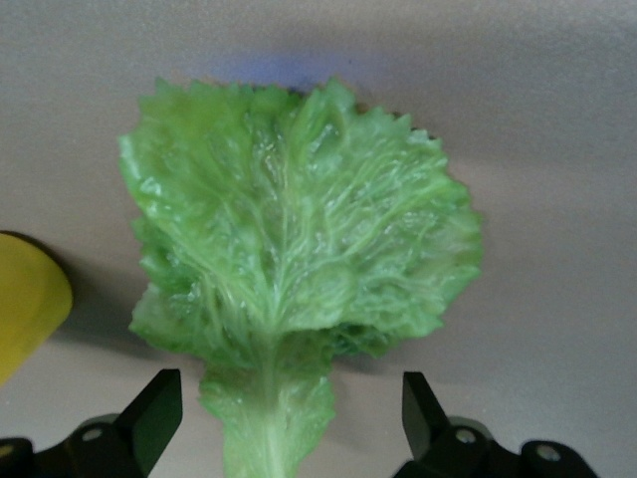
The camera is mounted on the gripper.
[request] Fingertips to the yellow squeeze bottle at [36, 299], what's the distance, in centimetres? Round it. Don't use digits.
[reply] Ten centimetres.
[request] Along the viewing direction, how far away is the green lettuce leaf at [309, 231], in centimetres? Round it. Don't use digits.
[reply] Twelve centimetres.
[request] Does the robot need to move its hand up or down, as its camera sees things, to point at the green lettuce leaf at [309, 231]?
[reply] Up.
